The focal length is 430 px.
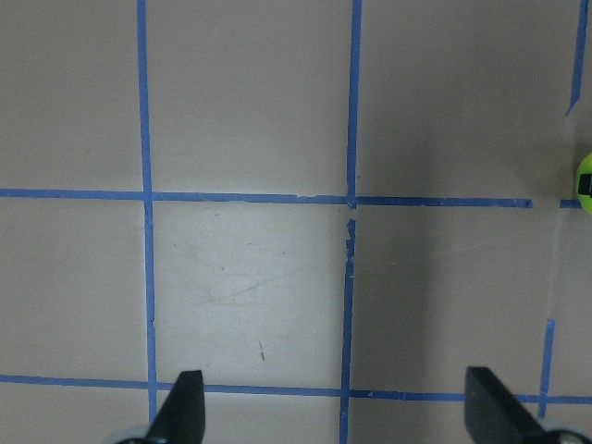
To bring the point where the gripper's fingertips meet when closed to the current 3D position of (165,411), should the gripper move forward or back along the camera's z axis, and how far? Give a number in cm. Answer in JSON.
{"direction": "back", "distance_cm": 4.2}

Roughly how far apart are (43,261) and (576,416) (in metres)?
0.678

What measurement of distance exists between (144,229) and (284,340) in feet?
0.706

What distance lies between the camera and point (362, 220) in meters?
0.500

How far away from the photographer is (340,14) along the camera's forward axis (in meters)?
0.469

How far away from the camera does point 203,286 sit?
519 millimetres

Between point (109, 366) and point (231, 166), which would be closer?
point (231, 166)

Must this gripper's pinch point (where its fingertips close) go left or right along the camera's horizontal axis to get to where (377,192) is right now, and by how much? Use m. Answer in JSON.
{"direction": "right", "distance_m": 0.079}

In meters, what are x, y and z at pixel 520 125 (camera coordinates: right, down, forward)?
(0.247, -0.109, 0.476)

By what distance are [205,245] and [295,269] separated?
111mm

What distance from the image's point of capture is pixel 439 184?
0.489 meters

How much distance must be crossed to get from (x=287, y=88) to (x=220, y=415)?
1.340ft

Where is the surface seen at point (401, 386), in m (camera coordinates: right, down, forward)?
(0.127, 0.199, 0.526)

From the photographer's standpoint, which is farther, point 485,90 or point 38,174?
point 38,174

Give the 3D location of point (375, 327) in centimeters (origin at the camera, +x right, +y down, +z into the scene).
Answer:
(9.2, 12.6, 51.7)

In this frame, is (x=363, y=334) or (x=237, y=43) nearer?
(x=237, y=43)

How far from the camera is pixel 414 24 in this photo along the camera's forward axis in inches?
18.38

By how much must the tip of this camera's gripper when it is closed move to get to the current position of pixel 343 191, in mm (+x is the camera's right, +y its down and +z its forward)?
(40, -94, 336)

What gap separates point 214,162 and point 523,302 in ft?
1.305

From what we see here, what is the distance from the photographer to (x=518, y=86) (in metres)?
0.471

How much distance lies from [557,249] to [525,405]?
0.196 m

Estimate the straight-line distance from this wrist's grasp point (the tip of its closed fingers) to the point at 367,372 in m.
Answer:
0.392

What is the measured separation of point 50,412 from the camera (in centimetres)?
55.1

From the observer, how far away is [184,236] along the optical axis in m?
0.511

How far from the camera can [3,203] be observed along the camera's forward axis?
1.688ft
